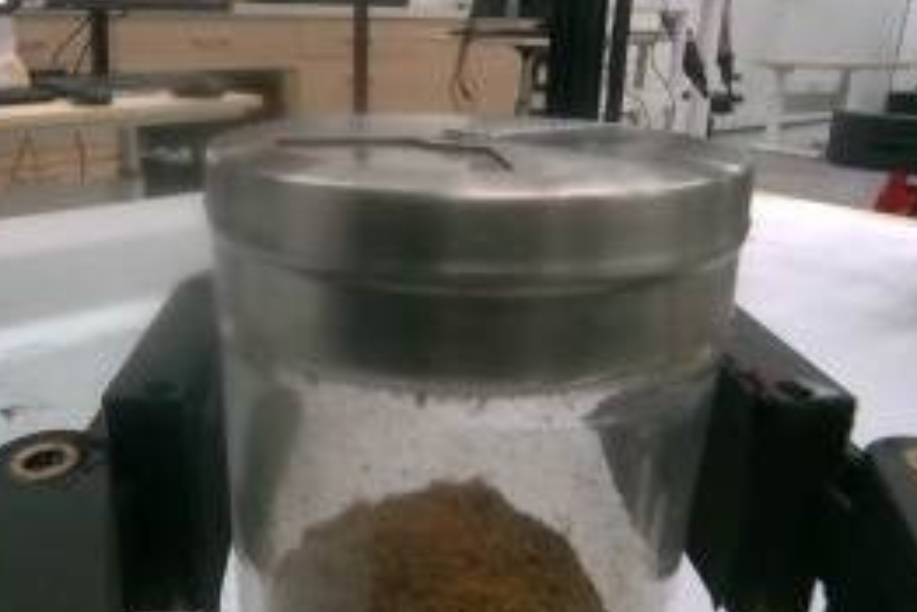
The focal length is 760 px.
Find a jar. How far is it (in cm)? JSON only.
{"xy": [477, 375], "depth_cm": 6.1}
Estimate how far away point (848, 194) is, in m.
3.740
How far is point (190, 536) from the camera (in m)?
0.076
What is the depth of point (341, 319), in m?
0.061
